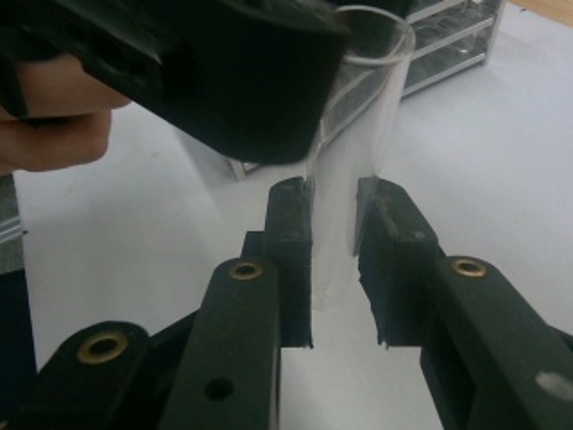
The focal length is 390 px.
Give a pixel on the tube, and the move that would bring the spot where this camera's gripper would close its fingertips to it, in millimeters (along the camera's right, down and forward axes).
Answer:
[348,180], offset (-2, -13, -36)

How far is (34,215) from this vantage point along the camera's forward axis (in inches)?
11.39

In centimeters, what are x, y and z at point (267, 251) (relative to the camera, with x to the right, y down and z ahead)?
(-0.4, 0.7, 7.8)

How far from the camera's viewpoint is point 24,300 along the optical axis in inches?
11.01

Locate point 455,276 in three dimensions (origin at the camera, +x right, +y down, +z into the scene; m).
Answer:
(0.031, 0.011, 0.070)

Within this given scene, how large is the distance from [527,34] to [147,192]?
367 millimetres

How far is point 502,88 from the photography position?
1.011 feet

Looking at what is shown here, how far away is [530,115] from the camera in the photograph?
11.19 inches

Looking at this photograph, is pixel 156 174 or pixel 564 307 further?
pixel 156 174

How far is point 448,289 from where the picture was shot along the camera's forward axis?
67 mm

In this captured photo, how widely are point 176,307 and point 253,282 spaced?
0.560 feet

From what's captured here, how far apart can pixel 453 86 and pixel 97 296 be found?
307 mm

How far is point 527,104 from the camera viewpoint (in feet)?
0.959

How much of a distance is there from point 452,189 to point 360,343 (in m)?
0.121

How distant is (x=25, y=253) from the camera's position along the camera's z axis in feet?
0.880

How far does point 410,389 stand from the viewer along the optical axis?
0.593ft

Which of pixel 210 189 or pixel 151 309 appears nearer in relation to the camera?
pixel 151 309

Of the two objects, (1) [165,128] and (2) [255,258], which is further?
(1) [165,128]
